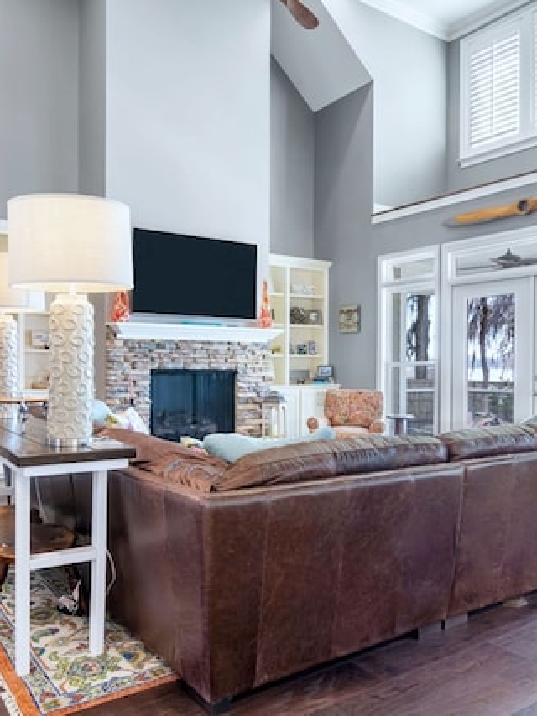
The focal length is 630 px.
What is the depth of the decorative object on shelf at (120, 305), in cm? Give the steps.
Opposite edges: (119, 292), (119, 322)
Real size ≈ 29.1 cm
Size in pixels = 322 - 292 = 30 px
Distance = focal length * real size / size in pixels = 630 * 29.1 / 30 = 611.1 cm
